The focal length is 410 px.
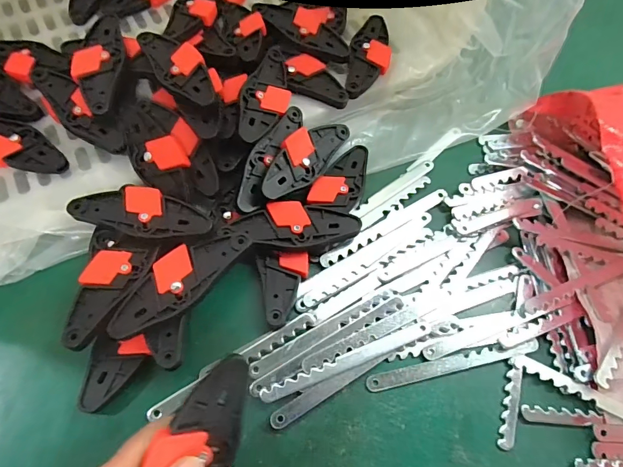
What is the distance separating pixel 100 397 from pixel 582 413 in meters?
0.379

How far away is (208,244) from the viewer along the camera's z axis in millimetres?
347

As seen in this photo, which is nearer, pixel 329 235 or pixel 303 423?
pixel 303 423

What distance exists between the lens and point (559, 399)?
33.8cm

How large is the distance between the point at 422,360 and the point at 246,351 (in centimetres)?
14.7

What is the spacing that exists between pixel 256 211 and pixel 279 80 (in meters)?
0.147

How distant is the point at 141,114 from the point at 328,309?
250 mm

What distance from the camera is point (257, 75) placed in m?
0.411

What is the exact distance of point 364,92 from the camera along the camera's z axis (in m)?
0.443

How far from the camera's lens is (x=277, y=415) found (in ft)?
1.041

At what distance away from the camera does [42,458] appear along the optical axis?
30.1 centimetres

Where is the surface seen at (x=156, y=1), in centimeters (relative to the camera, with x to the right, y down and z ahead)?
(-18.4, -27.6, 48.6)

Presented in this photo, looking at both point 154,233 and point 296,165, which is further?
point 296,165

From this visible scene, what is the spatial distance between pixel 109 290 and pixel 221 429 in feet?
0.507

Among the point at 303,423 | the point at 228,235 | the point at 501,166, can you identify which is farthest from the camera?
the point at 501,166

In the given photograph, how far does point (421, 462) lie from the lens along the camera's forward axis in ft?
1.040

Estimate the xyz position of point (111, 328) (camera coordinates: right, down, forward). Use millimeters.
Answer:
(-152, 72, 310)

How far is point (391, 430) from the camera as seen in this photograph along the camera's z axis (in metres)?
0.325

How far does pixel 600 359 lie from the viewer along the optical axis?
34.0 cm

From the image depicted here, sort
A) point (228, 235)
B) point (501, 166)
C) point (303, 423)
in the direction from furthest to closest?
point (501, 166)
point (228, 235)
point (303, 423)

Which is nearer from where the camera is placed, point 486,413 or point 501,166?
point 486,413

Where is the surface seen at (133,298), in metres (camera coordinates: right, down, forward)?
(-0.141, 0.052, 0.324)

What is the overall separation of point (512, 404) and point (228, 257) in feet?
0.857
